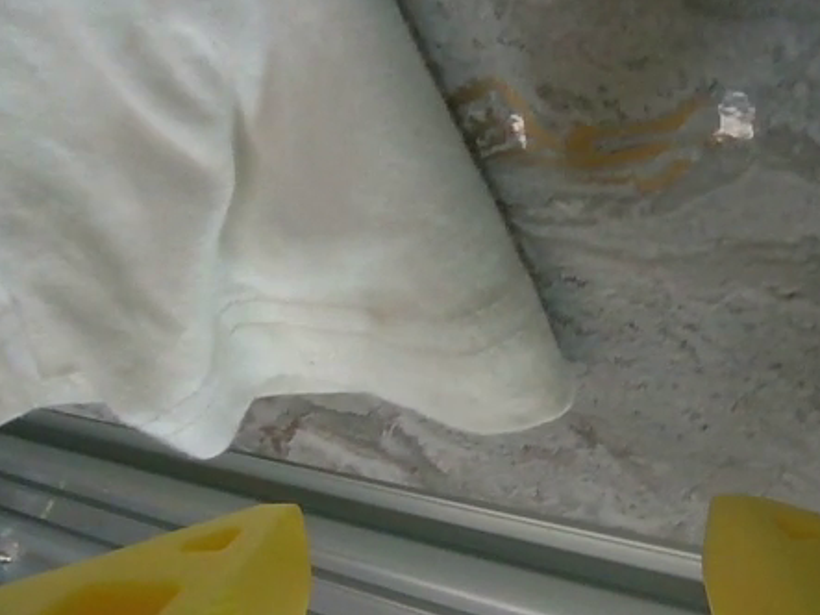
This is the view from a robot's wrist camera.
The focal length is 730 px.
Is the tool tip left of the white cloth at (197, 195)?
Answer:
no
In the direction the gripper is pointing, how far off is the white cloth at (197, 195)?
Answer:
about 4.9 cm
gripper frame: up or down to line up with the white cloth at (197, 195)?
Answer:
up
